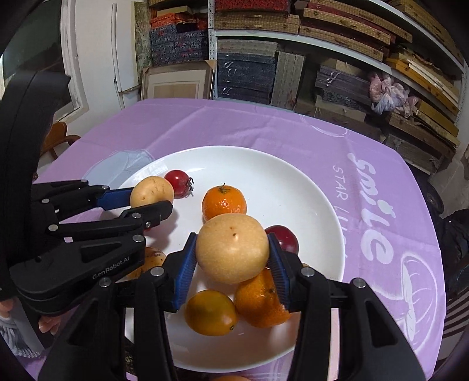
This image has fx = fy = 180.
Prompt: Turn the photo upside down with a half-turn. Is the bigger yellow fruit near <232, 246> then to the left or right of the tan fruit near <152, 189>? Answer in JSON.
Response: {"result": "left"}

Prompt: Trimming the picture strip by strip from its bottom, does the red tomato near <181, 183> survive longer than the bigger yellow fruit near <232, 246>? Answer in JSON.
Response: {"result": "yes"}

Prompt: With a horizontal ruler's zero at the left edge of the photo, which has the larger reading, the bigger yellow fruit near <232, 246> or the tan fruit near <152, 189>? Answer in JSON.
Response: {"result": "the bigger yellow fruit"}

Prompt: Assuming the tan fruit near <152, 189> and the bigger yellow fruit near <232, 246> were identical in real size, which would cover fewer pixels, the tan fruit near <152, 189> or the bigger yellow fruit near <232, 246>? Answer in JSON.
Response: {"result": "the tan fruit"}

Prompt: Would a depth camera at this viewpoint give the tan fruit near <152, 189> a greater depth reading than the bigger yellow fruit near <232, 246>? Answer in JSON.
Response: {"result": "yes"}

Prompt: If the photo were flipped upside down, which of the bigger yellow fruit near <232, 246> or the red tomato near <181, 183> would end up nearer the top edge? Answer in JSON.
Response: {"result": "the bigger yellow fruit"}

